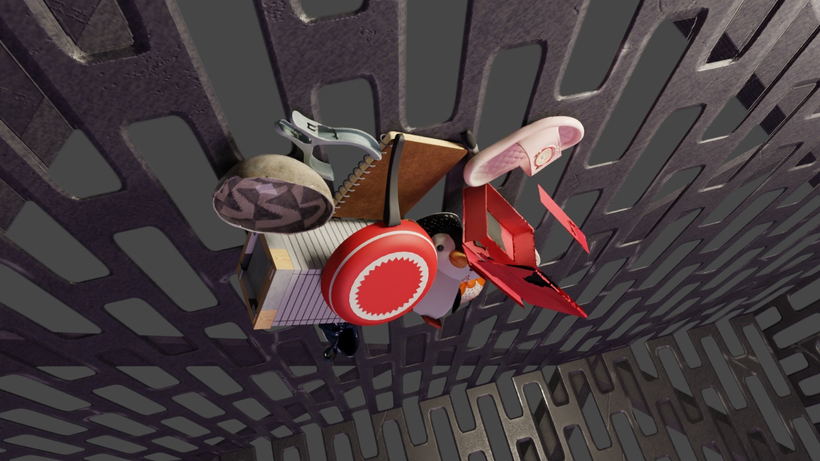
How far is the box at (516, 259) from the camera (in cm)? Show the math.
Opposite edges: (540, 185), (539, 307)
Actual size across the line of sight ≈ 22.6 cm
Size in the image = √((540 − 539)² + (307 − 185)²) = 122 px
Focal length ≈ 590 px
Distance = focal length × actual size / size in the image = 590 × 22.6 / 122 = 109.3 cm
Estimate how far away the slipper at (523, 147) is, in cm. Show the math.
Opposite edges: (467, 185), (580, 121)
Actual size across the line of sight ≈ 22.3 cm
Size in the image = √((580 − 467)² + (185 − 121)²) = 130 px
Distance = focal length × actual size / size in the image = 590 × 22.3 / 130 = 101.2 cm
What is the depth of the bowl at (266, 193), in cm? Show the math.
Opposite edges: (212, 194), (331, 194)
Actual size across the line of sight ≈ 18.0 cm
Size in the image = 331 − 212 = 119 px
Distance = focal length × actual size / size in the image = 590 × 18.0 / 119 = 89.2 cm
